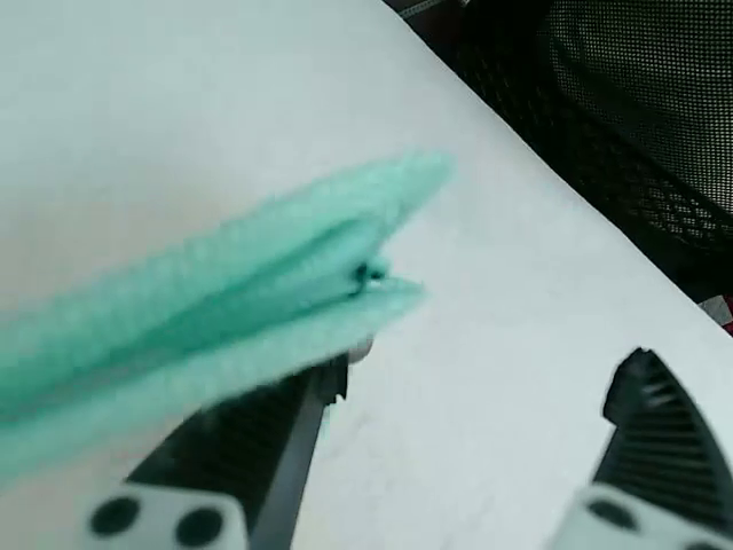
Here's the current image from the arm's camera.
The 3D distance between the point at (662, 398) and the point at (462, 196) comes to 260 mm.
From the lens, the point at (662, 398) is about 101 mm away.
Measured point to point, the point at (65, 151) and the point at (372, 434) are 223 mm apart.
